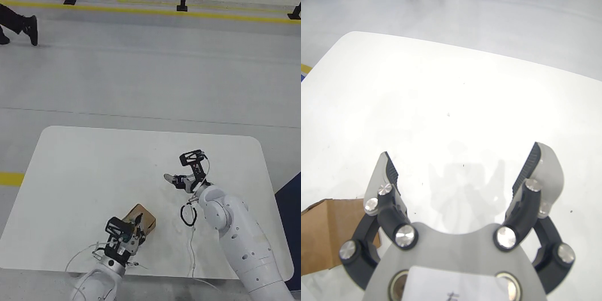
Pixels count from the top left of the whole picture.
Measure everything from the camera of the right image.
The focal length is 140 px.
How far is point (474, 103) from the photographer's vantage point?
27.2cm

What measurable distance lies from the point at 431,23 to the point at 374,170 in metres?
2.032

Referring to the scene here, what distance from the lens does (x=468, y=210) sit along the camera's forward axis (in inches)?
8.61

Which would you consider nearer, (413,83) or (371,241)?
(371,241)

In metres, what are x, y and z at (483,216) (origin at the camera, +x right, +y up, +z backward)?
(0.051, -0.101, -0.212)

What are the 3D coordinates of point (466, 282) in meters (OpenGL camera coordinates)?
(0.005, -0.047, -0.048)

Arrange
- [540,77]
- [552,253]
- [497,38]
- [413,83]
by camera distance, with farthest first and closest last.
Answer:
1. [497,38]
2. [413,83]
3. [540,77]
4. [552,253]

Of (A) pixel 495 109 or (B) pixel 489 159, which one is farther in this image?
(A) pixel 495 109

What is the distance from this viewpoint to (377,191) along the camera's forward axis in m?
0.085

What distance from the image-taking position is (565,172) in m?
0.210

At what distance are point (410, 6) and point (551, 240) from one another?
2.629 metres

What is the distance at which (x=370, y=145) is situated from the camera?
0.934 feet

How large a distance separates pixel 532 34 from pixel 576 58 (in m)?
0.448

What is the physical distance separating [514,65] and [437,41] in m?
1.468

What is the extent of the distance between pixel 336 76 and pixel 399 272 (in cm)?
52.8

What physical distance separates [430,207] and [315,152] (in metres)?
0.310

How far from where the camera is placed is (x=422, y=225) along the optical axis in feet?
0.207

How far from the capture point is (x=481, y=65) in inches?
11.76

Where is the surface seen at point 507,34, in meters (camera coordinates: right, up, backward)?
(0.547, 1.117, -1.222)

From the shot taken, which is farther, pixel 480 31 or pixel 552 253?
pixel 480 31

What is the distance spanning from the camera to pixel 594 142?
21.4 cm

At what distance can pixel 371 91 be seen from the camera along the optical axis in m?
0.332

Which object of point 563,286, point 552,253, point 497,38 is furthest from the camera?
point 497,38
